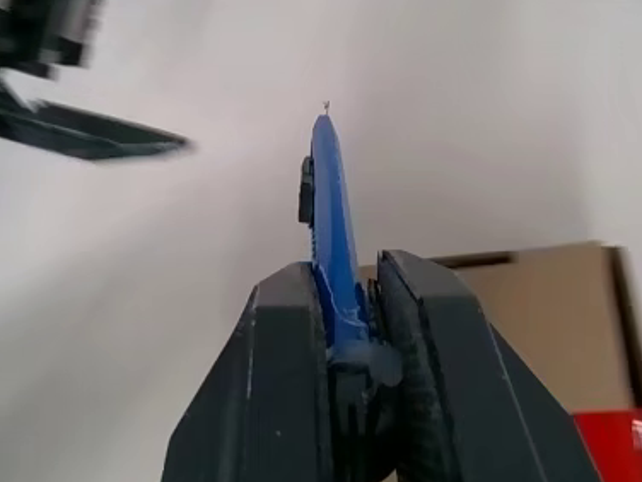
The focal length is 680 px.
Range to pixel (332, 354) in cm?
Roughly 7.7cm.
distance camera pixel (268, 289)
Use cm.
Roughly 8.3cm.
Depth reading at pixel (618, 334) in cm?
Roughly 18.8cm.
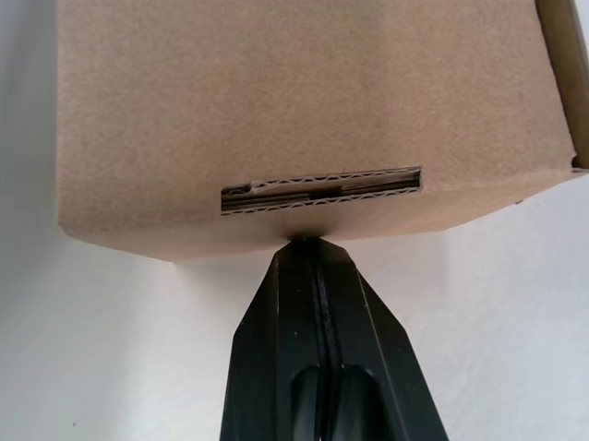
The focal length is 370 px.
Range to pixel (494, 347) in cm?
Roughly 12.2cm.
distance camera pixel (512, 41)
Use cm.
Roughly 7.0cm.
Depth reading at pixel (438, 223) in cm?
Roughly 10.3cm.
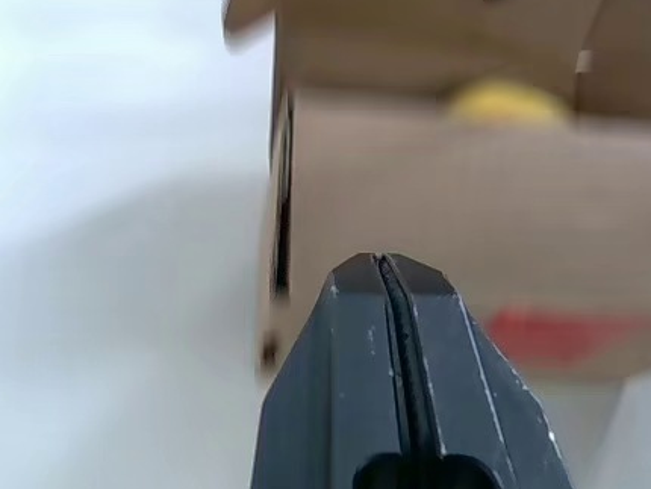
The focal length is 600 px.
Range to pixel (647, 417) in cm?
Roughly 22.2cm.
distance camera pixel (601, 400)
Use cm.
Roughly 22.4cm.
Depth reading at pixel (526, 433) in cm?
Roughly 6.0cm.
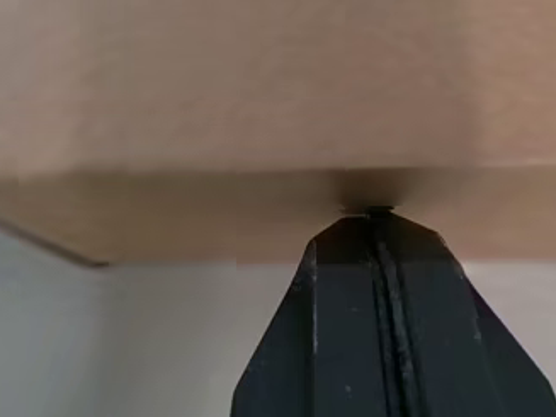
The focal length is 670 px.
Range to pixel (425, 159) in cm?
Roughly 7.4cm.
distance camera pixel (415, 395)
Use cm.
Roughly 6.0cm.
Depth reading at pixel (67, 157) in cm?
Roughly 8.0cm.
